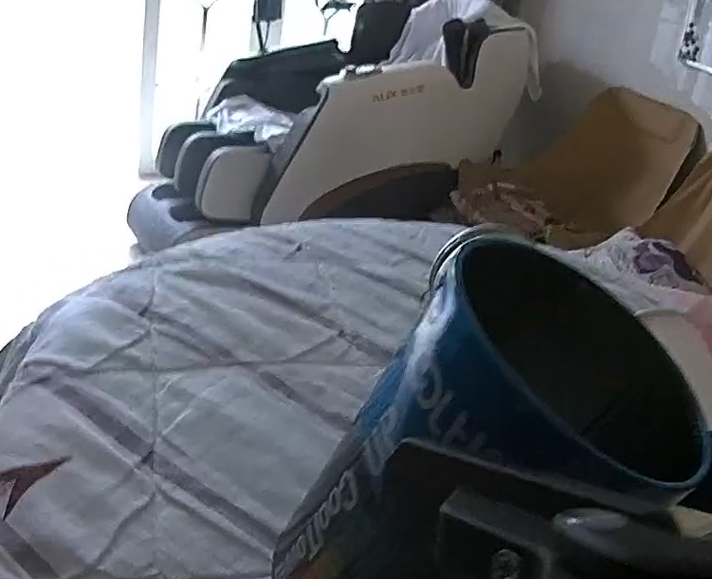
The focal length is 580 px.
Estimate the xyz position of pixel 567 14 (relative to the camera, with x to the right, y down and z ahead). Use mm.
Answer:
(910, -1208, 2191)

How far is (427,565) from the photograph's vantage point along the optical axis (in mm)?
103

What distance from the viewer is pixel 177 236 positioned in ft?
5.415

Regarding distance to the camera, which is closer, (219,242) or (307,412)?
(307,412)

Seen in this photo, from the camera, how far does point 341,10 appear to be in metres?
2.209

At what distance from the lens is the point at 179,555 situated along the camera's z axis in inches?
6.29

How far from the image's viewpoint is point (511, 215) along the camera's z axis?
1735mm

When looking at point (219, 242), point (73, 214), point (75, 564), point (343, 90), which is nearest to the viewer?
point (75, 564)

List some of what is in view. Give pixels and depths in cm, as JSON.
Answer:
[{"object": "quilted table cover", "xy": [201, 521], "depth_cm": 17.4}]

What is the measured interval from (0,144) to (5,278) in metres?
1.271

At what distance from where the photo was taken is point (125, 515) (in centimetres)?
16.8

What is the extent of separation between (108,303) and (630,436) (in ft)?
0.820

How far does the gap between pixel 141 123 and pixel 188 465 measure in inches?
104.08

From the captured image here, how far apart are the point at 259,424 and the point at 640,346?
147 millimetres

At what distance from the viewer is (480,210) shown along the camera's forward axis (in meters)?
1.808

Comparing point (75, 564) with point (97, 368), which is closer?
point (75, 564)

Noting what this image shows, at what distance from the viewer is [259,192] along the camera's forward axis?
1.678 metres

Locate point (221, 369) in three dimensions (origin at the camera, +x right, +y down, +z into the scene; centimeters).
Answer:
(-5.8, 3.4, 24.7)
